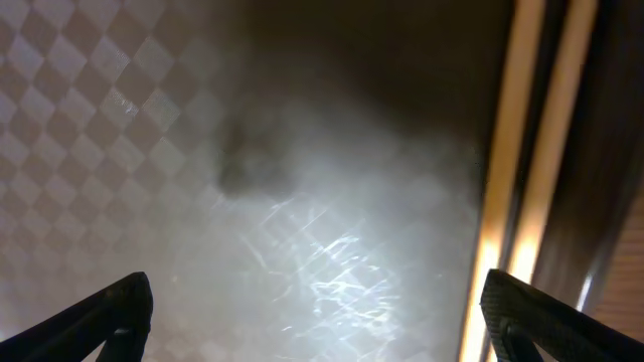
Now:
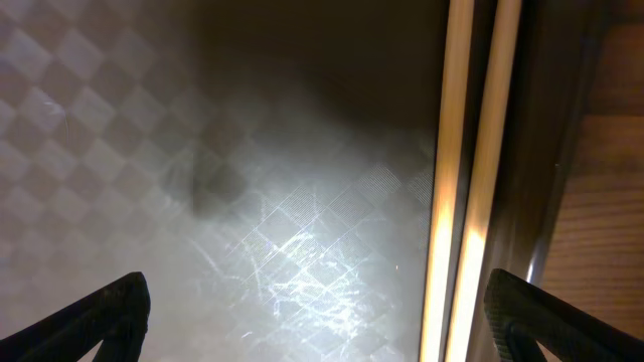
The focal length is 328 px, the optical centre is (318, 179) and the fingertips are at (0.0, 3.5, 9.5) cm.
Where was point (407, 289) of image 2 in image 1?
[449, 298]
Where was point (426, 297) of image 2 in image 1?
[468, 307]
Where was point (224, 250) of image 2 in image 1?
[272, 247]
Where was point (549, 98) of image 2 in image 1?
[619, 110]
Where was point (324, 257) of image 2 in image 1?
[368, 261]
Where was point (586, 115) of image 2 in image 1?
out of view
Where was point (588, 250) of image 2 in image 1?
out of view
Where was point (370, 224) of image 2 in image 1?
[416, 232]
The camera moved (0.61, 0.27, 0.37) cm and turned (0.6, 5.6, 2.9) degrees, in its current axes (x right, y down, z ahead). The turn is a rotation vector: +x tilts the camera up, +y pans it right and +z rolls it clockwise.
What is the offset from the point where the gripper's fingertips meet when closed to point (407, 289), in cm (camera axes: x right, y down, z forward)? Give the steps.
Same point in image 1: (449, 298)
Lens distortion: small, but the point shifts too little to triangulate reliably
Depth by eye ≈ 12.8 cm
Right of the camera = (x − centre x) × depth / focal length = (407 − 318) × 12.8 / 328 = 3.5 cm
Down from the camera = (y − centre y) × depth / focal length = (289 − 179) × 12.8 / 328 = 4.3 cm
From the fingertips = (right, down, depth) − fingertips = (3.5, 4.3, 12.8) − (0.0, 3.5, 9.5) = (3.5, 0.8, 3.3) cm
Is that point where the fingertips would close? no
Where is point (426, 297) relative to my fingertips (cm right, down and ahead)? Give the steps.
Same point in image 1: (468, 307)
Lens distortion: small, but the point shifts too little to triangulate reliably
Depth by eye ≈ 12.7 cm
Right of the camera = (x − centre x) × depth / focal length = (426 − 318) × 12.7 / 328 = 4.2 cm
Down from the camera = (y − centre y) × depth / focal length = (297 − 179) × 12.7 / 328 = 4.6 cm
From the fingertips = (right, down, depth) − fingertips = (4.2, 4.6, 12.7) − (0.0, 3.5, 9.5) = (4.2, 1.1, 3.2) cm
Is that point where the fingertips would close? no
